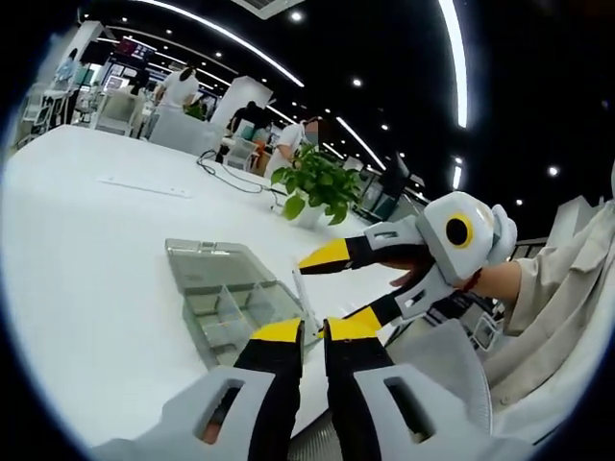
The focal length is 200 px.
**Is the point at (246, 175) less than 60 cm from the camera? True or false?**
False.

**The point at (145, 218) is how far from the camera (cm)?**
30.0

**Tell me the distance from the viewpoint to the point at (321, 208). Use cm.**
79.1

**whats closer to the camera the point at (171, 219) or the point at (258, 126)**
point at (171, 219)

**please estimate depth for the point at (465, 276)
Use cm.**
13.4

**Tell me the distance from the camera to the point at (165, 142). Use cm.**
82.0

**The point at (258, 126) to the point at (246, 175), how far (cm)?**
289.3

